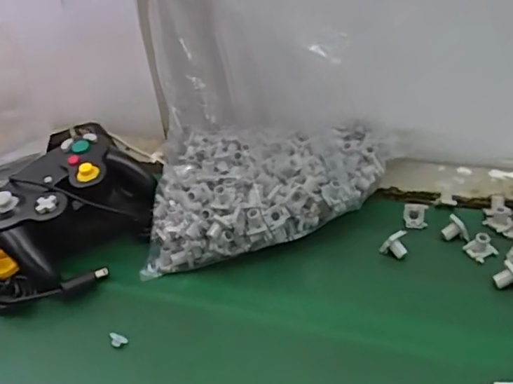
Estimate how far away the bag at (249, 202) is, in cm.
48.8
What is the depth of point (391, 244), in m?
0.435
